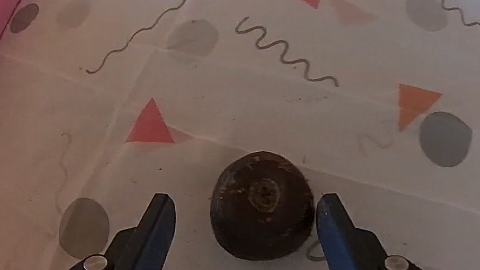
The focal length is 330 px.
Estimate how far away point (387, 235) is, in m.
0.128
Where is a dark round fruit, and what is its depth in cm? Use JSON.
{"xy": [262, 198], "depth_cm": 12.2}
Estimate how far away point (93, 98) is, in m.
0.174
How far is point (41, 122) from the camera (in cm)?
17.1
